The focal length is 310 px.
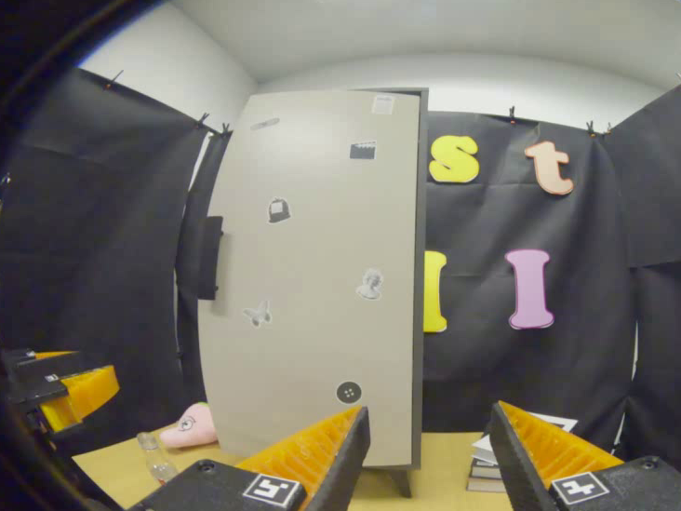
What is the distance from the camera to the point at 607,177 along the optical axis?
2.431 ft

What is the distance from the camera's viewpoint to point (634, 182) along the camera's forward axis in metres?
0.603

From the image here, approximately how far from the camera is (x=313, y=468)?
0.271 feet

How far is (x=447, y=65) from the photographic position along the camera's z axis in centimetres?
140.6

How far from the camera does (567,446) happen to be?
0.064 m

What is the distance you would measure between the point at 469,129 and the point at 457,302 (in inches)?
30.60

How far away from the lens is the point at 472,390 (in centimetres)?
78.5

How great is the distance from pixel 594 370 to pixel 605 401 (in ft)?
0.503

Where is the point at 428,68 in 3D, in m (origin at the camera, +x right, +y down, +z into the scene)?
(0.409, -1.301, 1.430)

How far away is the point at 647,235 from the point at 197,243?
1618 millimetres

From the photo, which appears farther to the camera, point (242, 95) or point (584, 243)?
point (242, 95)

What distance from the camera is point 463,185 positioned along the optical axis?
3.170 ft

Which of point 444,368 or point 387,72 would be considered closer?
point 444,368

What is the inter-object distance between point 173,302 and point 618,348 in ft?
5.388

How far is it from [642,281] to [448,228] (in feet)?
2.265

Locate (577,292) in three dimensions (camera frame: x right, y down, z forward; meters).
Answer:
(0.747, 0.117, 0.731)

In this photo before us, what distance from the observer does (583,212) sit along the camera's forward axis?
2.560 ft

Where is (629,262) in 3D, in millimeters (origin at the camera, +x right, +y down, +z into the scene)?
(904, -11, 628)

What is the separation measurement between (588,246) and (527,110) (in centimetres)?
84.3

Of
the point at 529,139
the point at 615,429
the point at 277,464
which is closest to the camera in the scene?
the point at 277,464

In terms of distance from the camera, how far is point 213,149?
127.6 cm

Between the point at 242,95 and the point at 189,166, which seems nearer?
the point at 189,166

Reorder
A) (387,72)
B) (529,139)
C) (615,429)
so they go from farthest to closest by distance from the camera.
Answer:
(387,72), (529,139), (615,429)
